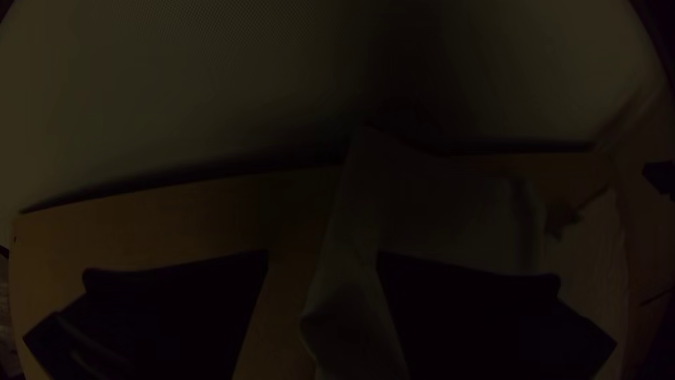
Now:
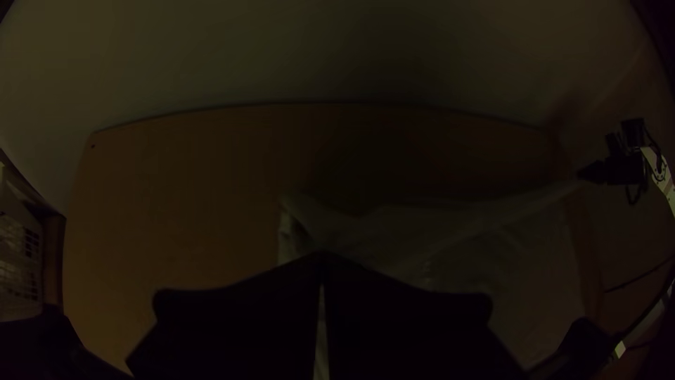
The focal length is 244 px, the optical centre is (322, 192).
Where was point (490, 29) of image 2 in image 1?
out of view
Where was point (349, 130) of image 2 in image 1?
[409, 225]
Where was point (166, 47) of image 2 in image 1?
[15, 93]
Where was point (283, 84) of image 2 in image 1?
[249, 118]
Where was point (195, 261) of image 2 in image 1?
out of view
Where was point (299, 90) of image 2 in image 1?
[290, 126]
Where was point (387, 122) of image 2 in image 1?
[474, 189]
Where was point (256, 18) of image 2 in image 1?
out of view
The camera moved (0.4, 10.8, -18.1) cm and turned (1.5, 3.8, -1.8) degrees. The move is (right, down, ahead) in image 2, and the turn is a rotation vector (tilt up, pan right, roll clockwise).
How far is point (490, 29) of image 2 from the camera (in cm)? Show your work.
Match in image 1: out of view, so can't triangulate
Depth by eye ~ 23.7 cm
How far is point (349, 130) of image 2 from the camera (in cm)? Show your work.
Match in image 1: (409, 225)
Lens distortion: small
With the camera's turn undone = (409, 225) rotated by (-1.5, -3.8, 1.8) degrees = (390, 233)
Parallax in y = 233 - 130 = 103 px
Pixels from centre = 233 - 192 = 41 px
Depth = (focal length * move down - pixels from centre * move ahead) / parallax = (244 * 10.8 - 41 * (-18.1)) / 103 = (2635.2 - (-742.1)) / 103 = 3377.3 / 103 = 32.8 cm
